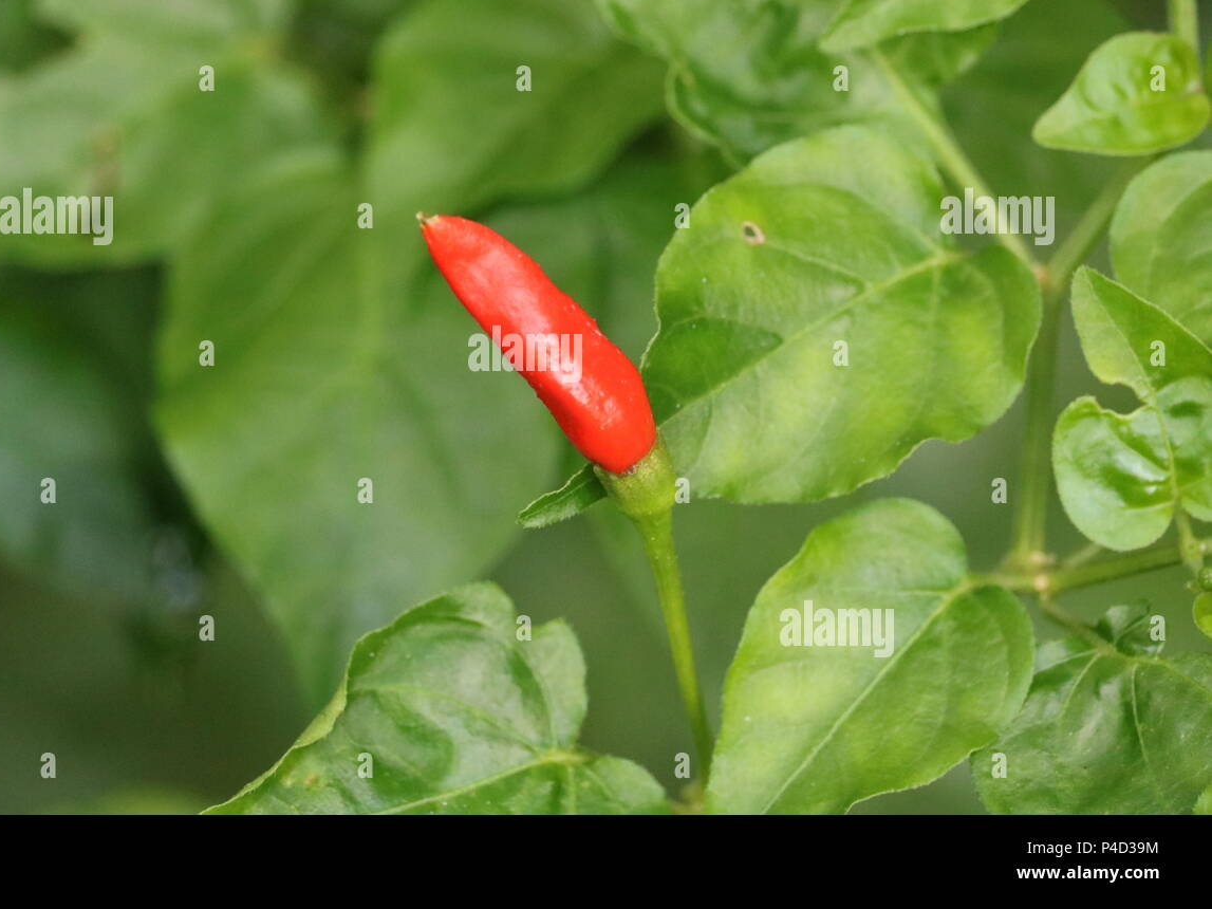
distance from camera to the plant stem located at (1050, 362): 21.0 centimeters
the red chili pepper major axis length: 2.8 centimeters
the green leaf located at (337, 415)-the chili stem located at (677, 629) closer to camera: The chili stem
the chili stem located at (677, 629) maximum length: 2.6 centimeters
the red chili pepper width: 0.8 centimeters
